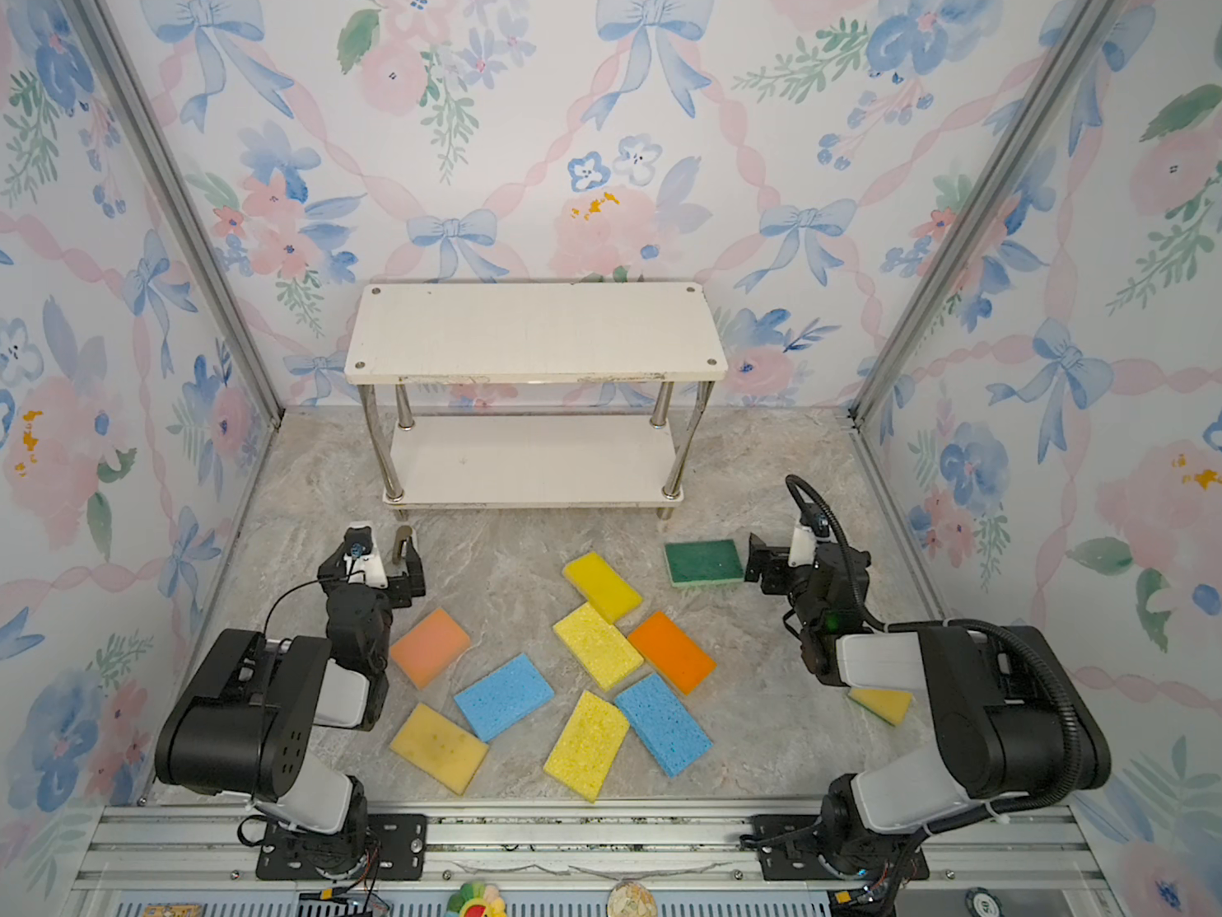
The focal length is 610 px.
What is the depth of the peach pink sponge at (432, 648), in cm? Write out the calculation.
Edge pixels: (406, 672), (458, 624)
Real size ≈ 9.9 cm
Apparent size = √((458 − 406)² + (672 − 624)²) = 71 px
Distance from the camera = focal length × real size ÷ apparent size = 610 × 9.9 ÷ 71 = 85.1 cm
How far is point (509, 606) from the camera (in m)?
0.966
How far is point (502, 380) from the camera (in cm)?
80.0
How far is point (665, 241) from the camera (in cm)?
99.8
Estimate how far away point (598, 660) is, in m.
0.897
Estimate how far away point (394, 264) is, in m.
1.021
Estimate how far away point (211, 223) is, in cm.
95.7
